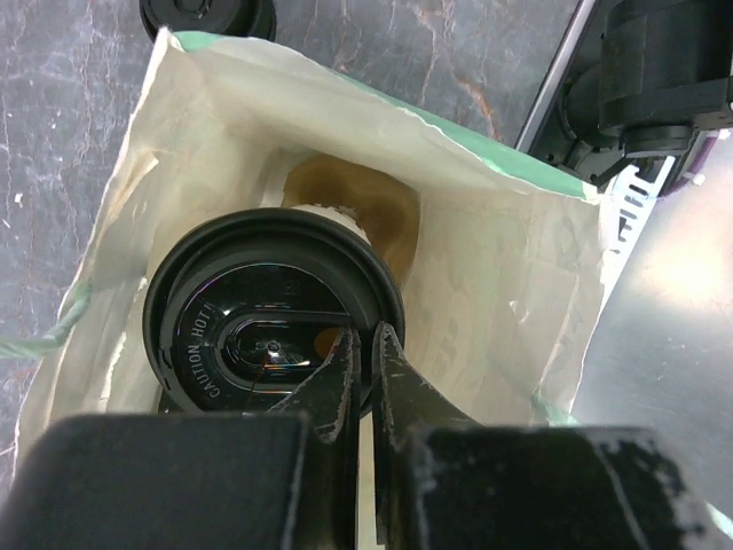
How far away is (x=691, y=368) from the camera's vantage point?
402 mm

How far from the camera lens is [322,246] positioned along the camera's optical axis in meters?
0.144

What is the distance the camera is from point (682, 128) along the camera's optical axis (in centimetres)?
24.4

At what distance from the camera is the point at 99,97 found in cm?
34.6

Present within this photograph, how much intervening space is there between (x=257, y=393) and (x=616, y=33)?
0.264m

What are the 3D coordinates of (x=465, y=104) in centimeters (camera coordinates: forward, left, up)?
(36.0, -7.4, 13.8)

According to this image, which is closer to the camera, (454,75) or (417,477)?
(417,477)

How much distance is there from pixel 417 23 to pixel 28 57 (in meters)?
0.300

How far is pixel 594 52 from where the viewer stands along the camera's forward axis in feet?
1.152

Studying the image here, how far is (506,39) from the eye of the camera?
35.4 cm

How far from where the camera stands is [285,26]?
34.5 cm

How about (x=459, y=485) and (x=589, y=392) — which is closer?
(x=459, y=485)

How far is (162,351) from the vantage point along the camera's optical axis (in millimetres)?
137

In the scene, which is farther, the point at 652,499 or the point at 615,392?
the point at 615,392

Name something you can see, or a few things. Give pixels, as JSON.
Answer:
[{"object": "open green-and-white paper bag", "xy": [504, 264]}]

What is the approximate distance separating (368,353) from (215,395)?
59mm

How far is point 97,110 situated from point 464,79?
290 millimetres

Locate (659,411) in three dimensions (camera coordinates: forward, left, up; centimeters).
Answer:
(40.6, -26.2, -12.4)
